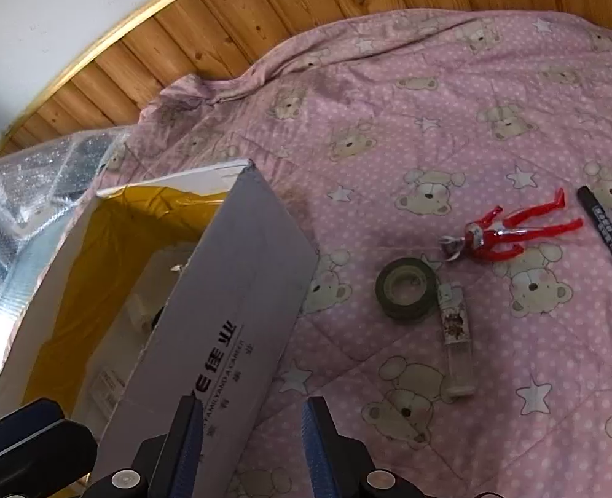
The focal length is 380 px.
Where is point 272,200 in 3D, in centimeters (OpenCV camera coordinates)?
(-2.4, -3.6, 27.4)

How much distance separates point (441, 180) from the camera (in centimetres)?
33.0

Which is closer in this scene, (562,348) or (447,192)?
(562,348)

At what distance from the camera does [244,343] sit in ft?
0.829

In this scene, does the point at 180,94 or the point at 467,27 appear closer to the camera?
the point at 467,27

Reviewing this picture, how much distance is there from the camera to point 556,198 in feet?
0.880

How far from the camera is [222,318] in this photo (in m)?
0.234

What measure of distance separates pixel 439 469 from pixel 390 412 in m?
0.053

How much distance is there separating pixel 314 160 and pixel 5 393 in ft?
1.377

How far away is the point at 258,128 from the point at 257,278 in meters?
0.299

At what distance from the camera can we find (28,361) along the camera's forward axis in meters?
0.296

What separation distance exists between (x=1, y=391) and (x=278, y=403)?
0.281 m

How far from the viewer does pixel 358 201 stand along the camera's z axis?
0.360 meters

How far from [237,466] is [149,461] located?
20.6cm

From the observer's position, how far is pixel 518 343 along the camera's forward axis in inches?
8.73

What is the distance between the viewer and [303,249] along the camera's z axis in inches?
12.40

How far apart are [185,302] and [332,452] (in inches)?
5.78

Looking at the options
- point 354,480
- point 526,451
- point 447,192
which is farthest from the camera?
point 447,192

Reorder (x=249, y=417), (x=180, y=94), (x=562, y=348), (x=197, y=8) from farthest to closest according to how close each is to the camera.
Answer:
(x=180, y=94) → (x=197, y=8) → (x=249, y=417) → (x=562, y=348)

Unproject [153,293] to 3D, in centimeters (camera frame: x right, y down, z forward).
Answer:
(-17.1, 4.8, 40.0)

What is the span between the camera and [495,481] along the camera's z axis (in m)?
0.177

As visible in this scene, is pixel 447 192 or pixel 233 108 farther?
pixel 233 108

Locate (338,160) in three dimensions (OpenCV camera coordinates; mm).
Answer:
(37, -99, 412)
